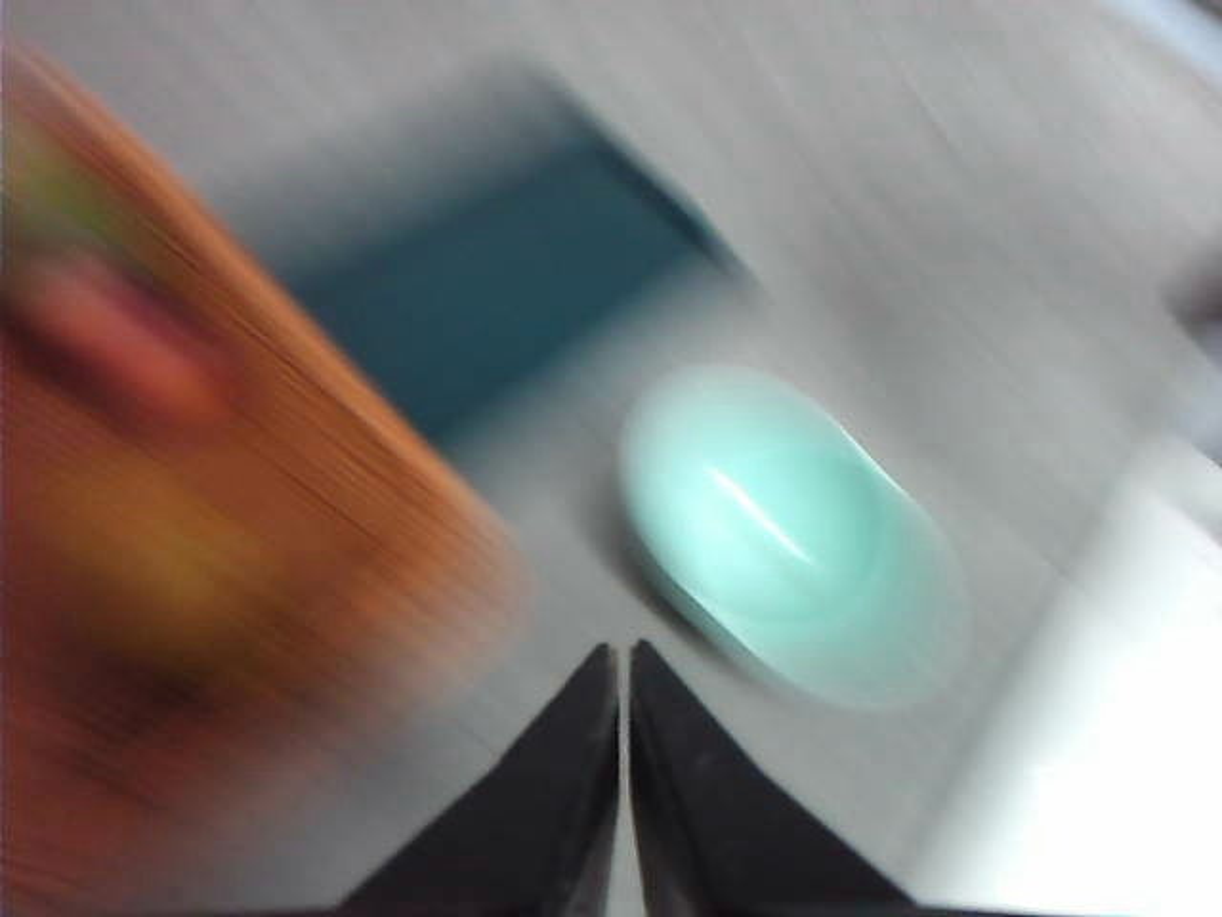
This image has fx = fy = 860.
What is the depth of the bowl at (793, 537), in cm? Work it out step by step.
True span: about 19.8 cm
Edge pixels: (641, 401), (925, 685)
Span in the image = sqrt((925 - 641)^2 + (685 - 401)^2) = 402 px
Depth = focal length * true span / span in the image = 860 * 19.8 / 402 = 42.4 cm
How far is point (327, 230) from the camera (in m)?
0.472
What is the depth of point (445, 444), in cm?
41.8
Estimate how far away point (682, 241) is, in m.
0.533
